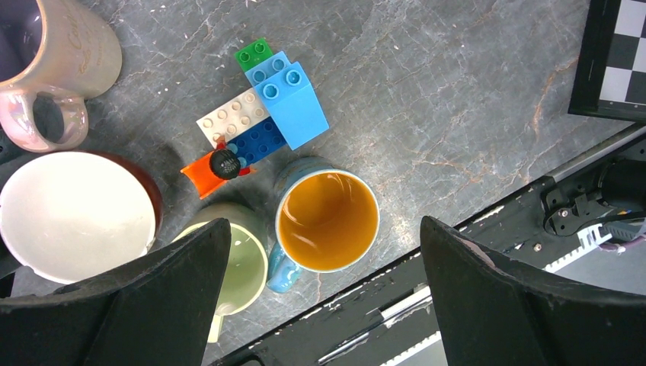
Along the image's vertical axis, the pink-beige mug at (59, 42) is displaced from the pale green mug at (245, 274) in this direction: up.
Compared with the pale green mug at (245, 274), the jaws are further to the right in the image.
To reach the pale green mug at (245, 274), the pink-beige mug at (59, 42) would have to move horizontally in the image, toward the right.
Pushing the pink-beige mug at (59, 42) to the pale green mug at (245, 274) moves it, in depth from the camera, farther
